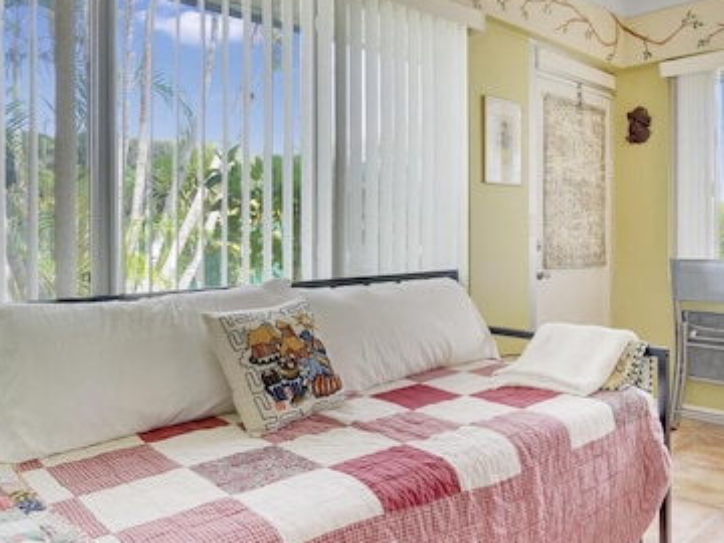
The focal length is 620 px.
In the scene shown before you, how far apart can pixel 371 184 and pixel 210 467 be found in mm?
1429

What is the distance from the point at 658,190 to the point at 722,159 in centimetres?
42

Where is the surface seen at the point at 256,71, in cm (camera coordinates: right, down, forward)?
(-37, -73, 226)

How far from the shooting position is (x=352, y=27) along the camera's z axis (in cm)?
253

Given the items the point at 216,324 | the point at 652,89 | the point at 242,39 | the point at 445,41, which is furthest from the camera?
the point at 652,89

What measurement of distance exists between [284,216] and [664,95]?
2796mm

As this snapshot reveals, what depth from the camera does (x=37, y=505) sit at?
52.9 inches

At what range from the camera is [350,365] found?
7.18 feet

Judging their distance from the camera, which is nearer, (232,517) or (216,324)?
(232,517)

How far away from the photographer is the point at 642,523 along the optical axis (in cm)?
206

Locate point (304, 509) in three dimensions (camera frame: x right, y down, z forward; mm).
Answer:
(-105, 464, 1289)

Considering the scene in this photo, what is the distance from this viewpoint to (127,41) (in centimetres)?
199

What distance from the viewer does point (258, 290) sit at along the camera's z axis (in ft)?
7.05

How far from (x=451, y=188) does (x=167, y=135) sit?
1.36 metres

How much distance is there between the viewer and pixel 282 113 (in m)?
2.34

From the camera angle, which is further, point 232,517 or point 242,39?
point 242,39

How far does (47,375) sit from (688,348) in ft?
11.2

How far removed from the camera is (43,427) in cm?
162

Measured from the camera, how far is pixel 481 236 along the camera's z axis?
3121 mm

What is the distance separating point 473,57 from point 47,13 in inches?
75.0

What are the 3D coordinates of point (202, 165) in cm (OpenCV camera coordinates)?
(-53, -36, 215)

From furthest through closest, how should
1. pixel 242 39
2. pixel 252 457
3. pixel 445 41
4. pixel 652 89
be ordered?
pixel 652 89
pixel 445 41
pixel 242 39
pixel 252 457

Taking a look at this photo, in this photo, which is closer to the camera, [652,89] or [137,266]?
[137,266]
